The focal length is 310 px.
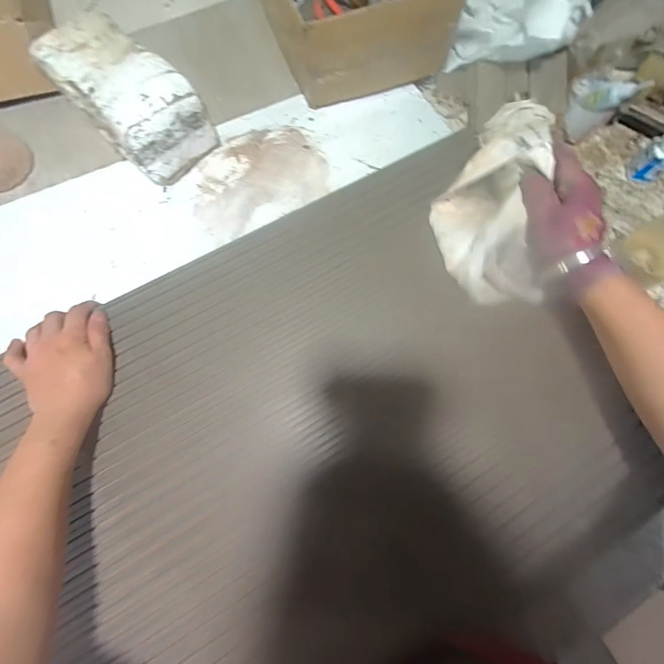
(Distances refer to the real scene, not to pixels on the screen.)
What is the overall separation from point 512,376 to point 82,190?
0.668 m

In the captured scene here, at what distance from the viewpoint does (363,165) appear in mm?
502

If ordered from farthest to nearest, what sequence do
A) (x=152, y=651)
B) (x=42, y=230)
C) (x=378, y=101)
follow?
(x=378, y=101) → (x=42, y=230) → (x=152, y=651)

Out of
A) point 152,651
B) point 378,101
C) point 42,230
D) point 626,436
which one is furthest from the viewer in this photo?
point 378,101

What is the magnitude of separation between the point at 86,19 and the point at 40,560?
0.654 metres

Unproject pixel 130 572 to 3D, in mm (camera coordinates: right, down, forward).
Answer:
(-191, 228, 292)

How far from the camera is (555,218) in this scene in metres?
0.293

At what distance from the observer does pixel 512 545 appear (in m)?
0.294

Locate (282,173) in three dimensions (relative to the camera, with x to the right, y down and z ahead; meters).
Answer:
(-0.078, -0.251, 0.489)

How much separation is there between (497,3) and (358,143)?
33.8 cm

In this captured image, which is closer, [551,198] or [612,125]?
[551,198]

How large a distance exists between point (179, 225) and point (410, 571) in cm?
52.1

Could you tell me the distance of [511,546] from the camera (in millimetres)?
293

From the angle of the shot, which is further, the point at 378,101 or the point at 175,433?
the point at 378,101

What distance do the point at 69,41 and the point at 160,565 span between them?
0.654 meters

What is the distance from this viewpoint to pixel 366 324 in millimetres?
356

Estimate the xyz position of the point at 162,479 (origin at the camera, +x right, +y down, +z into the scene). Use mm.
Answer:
(-175, 152, 318)

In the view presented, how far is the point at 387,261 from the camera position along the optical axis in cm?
37.8

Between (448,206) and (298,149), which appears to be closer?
(448,206)

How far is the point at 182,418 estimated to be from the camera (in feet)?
1.099

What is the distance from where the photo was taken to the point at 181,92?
1.316 feet

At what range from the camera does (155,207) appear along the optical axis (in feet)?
1.541

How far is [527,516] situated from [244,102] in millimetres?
718
